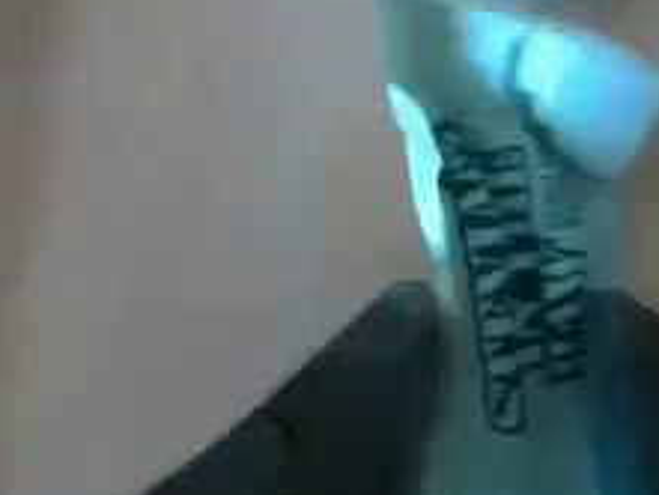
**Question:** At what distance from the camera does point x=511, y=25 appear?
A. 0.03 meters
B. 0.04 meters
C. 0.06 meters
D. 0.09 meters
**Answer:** D. 0.09 meters

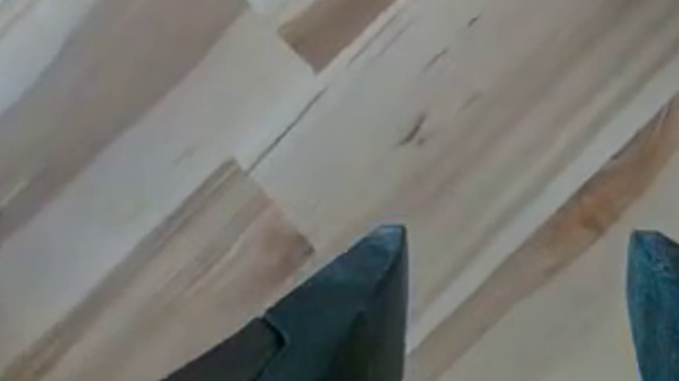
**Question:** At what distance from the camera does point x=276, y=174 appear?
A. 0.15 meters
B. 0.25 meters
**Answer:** B. 0.25 meters

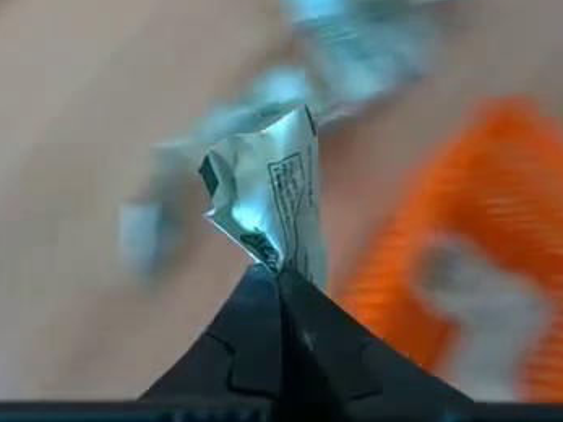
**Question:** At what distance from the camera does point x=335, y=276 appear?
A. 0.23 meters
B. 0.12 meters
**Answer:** A. 0.23 meters

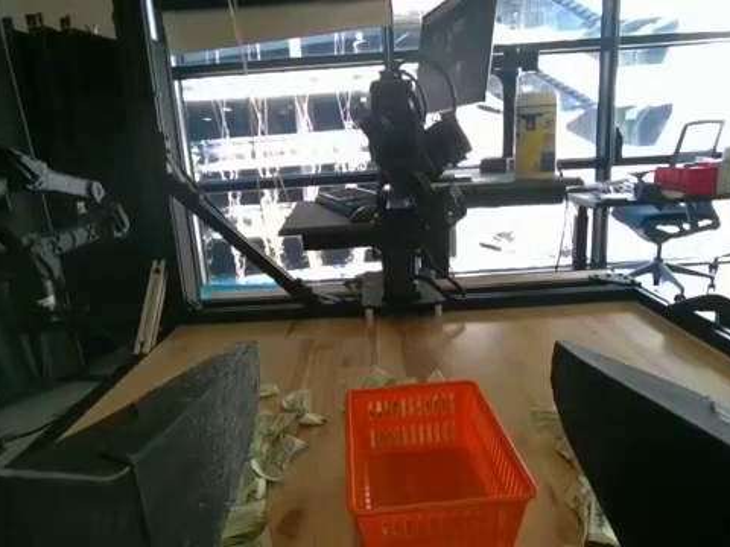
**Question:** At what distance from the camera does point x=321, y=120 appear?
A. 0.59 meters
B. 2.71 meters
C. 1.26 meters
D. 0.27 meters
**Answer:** B. 2.71 meters

